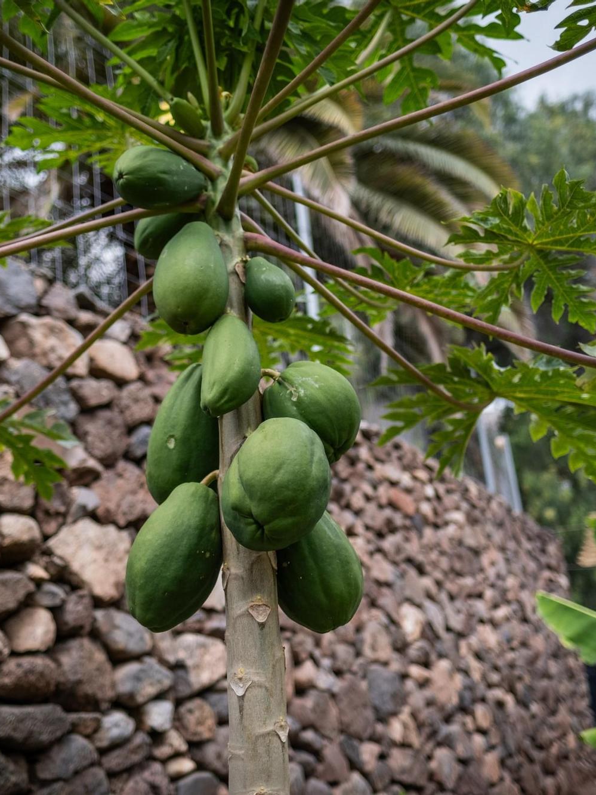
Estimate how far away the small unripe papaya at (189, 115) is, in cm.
129.6
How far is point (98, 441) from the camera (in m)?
3.572
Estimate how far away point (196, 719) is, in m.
3.414
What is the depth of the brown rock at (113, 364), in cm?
379.3
